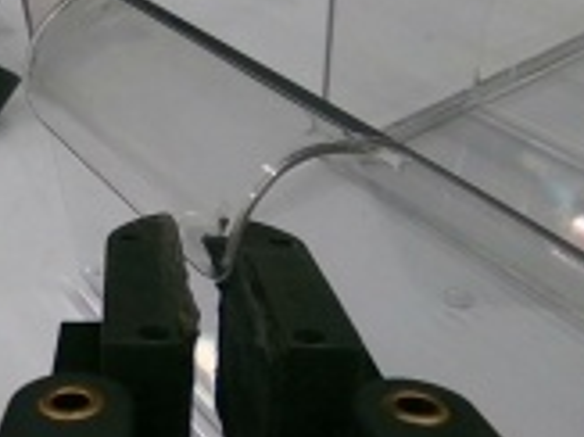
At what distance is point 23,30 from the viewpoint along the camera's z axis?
36.2 centimetres

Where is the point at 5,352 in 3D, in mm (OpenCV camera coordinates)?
(-78, 37, 202)

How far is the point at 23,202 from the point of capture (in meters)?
0.256

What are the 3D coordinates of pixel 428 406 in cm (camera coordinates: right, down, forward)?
(1.2, 1.8, 7.6)

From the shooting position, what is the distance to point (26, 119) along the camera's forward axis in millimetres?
297

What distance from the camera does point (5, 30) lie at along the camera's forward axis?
362 millimetres

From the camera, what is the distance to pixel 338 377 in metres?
0.079

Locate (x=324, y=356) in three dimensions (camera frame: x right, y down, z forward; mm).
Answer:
(3, 14, 78)

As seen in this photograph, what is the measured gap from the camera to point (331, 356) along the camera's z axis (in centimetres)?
7.8

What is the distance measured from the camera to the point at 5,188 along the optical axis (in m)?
0.262

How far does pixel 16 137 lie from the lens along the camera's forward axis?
11.29 inches

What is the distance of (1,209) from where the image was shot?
25.2 cm
